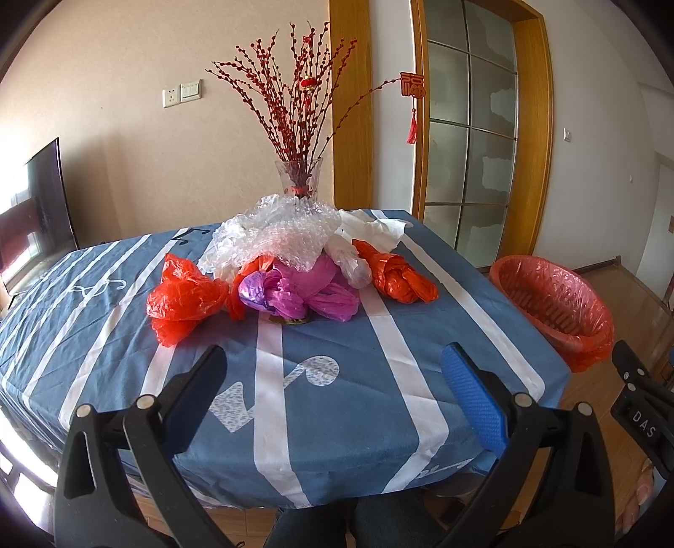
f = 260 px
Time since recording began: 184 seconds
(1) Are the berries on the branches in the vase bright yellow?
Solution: No, the berries on the branches are red.
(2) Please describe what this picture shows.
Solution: A two-armed gripper setup faces a cloth-covered table holding a pile of crumpled plastic and a vase of red-berried branches, with a lined basket on the floor near a glass-paned door.
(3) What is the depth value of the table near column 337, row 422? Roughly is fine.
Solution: approximately 7 inches
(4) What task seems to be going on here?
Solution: It looks like crumpled plastic bags and wrapping are being cleared off a table, perhaps into a bin.
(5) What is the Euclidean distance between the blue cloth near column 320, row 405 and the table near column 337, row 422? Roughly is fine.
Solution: approximately 1 inch
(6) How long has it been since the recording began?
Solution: 184 seconds
